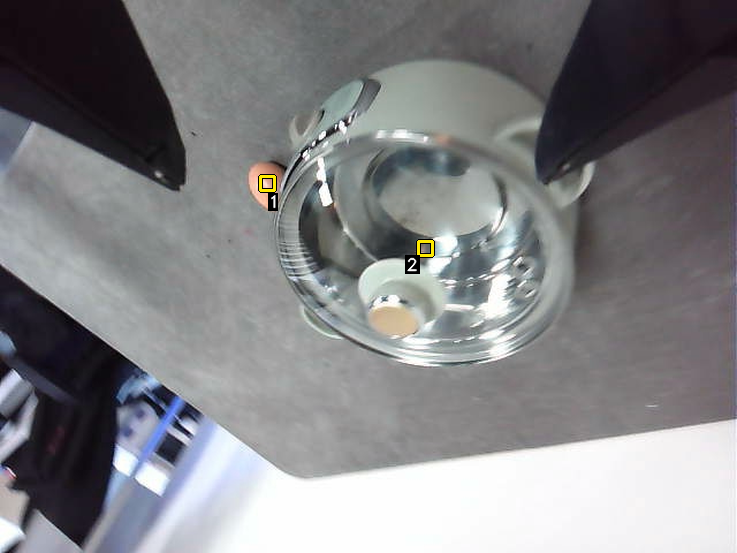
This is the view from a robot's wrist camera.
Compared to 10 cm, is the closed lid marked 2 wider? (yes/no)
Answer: Yes.
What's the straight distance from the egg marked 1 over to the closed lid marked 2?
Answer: 17.8 cm.
